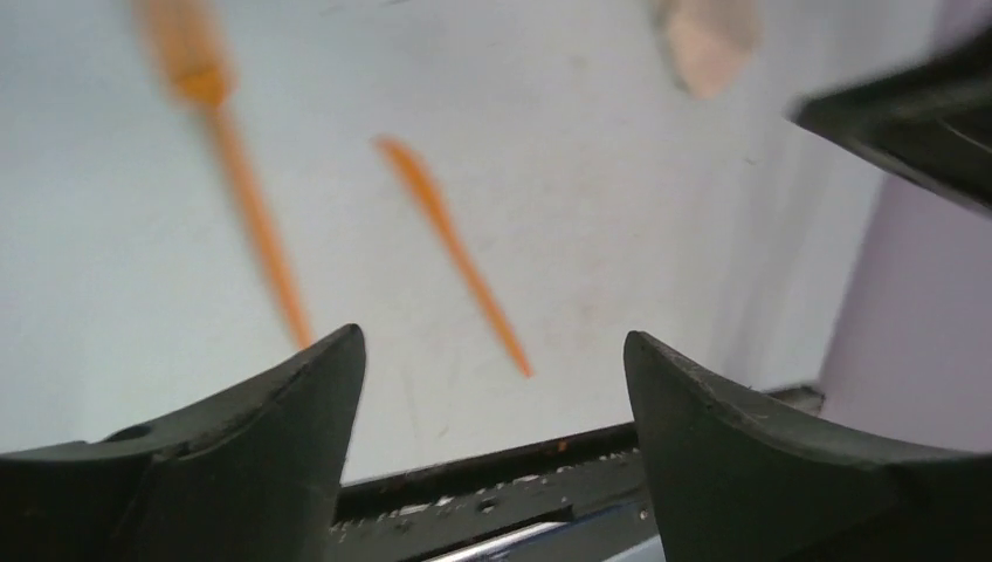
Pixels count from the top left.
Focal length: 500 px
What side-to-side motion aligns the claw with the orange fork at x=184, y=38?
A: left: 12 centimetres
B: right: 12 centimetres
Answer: A
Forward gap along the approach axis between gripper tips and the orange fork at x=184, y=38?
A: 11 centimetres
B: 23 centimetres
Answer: A
